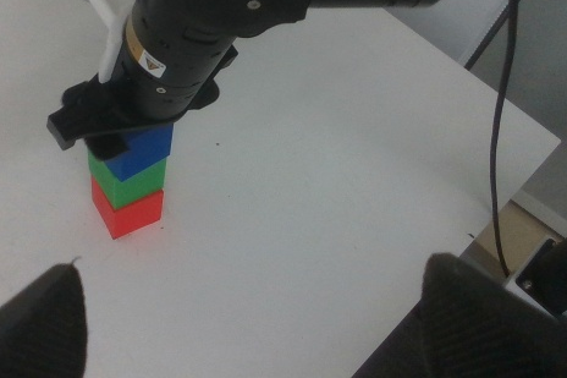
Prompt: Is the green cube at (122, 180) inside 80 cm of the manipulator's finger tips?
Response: Yes.

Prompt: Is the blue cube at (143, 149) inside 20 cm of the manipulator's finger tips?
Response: No.

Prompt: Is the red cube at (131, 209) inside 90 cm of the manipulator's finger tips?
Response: Yes.

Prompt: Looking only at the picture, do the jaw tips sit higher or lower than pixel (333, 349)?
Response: Higher.

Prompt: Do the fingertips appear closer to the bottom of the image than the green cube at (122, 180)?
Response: Yes.

